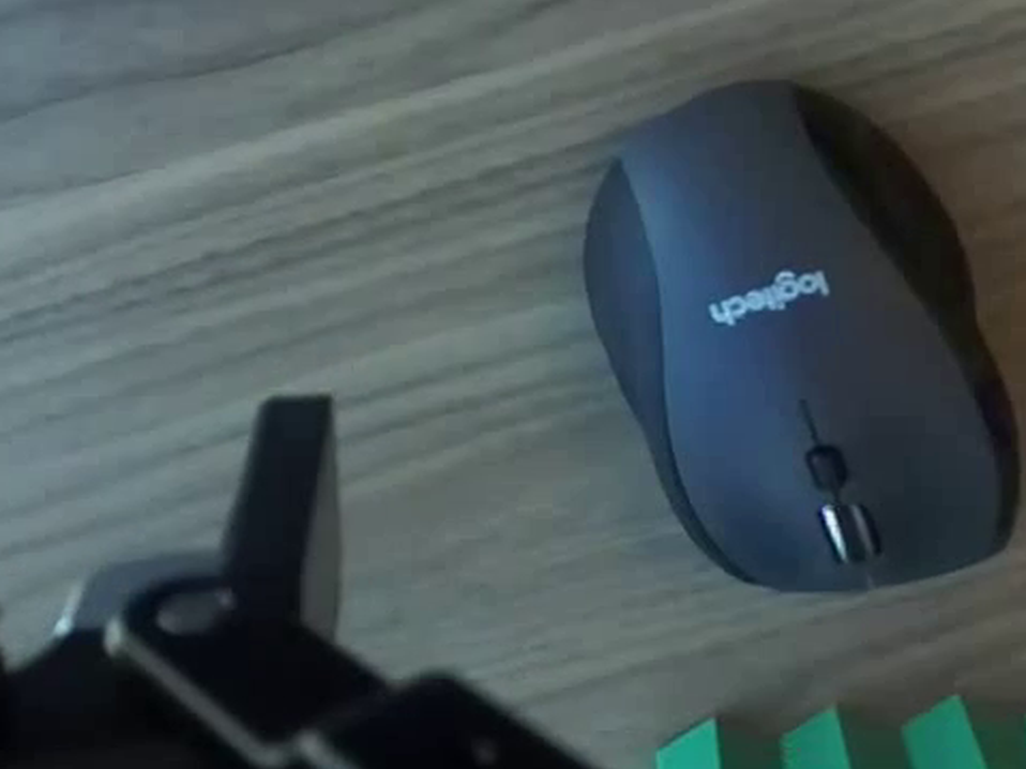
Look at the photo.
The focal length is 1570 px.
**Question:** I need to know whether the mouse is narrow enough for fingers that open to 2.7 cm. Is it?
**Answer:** no

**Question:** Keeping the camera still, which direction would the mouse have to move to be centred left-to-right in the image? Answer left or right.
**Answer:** left

